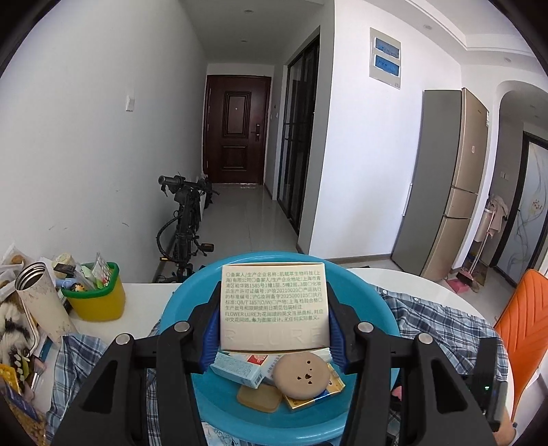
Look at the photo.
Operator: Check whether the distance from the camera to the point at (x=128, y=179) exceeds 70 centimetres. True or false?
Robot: true
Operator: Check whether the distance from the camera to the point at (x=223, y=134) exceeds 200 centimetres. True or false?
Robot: true
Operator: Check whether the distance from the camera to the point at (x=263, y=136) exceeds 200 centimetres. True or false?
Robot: true
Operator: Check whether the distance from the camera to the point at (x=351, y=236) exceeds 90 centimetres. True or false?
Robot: true
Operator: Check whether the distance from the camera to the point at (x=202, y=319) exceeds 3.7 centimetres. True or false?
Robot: true
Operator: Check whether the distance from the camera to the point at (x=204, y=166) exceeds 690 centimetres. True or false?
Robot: false
